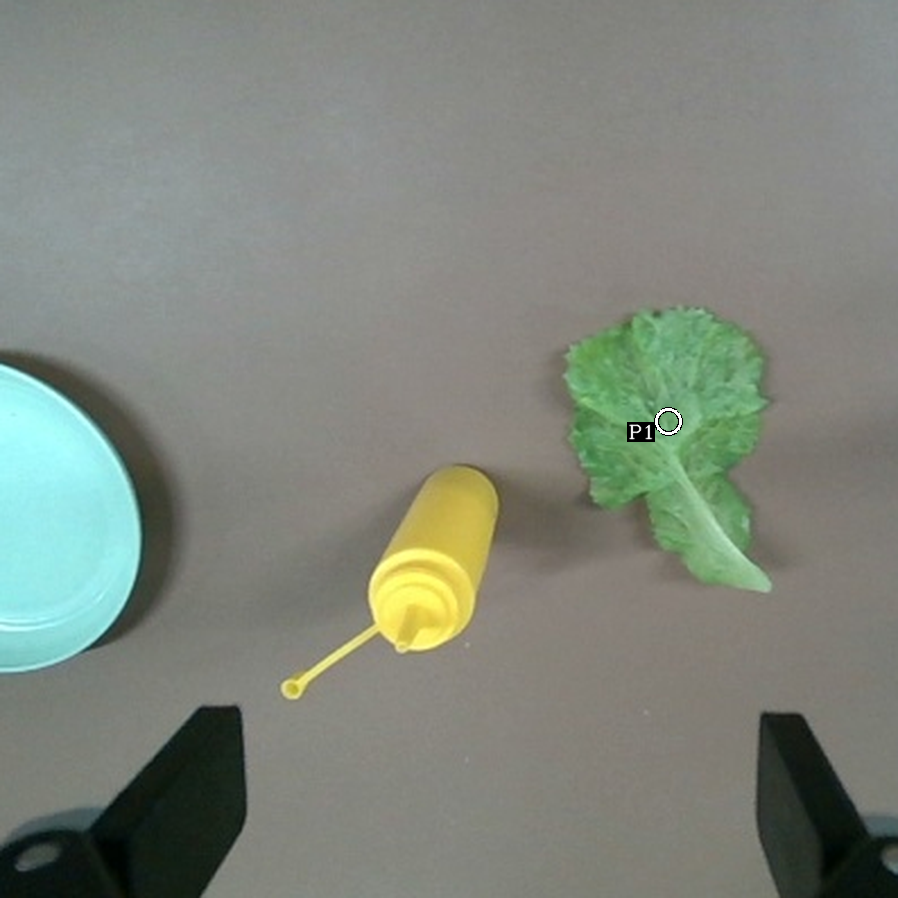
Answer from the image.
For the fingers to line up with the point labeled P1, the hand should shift 7.1 centimetres right.
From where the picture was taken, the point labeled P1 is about 49.0 centimetres away.
